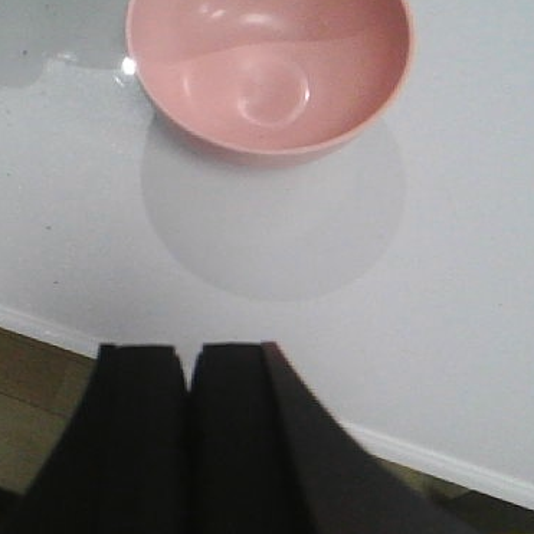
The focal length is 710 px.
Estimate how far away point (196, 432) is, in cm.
9.2
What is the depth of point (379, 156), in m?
0.374
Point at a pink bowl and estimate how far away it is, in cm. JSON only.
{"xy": [268, 28], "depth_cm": 37.9}
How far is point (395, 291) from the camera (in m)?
0.346
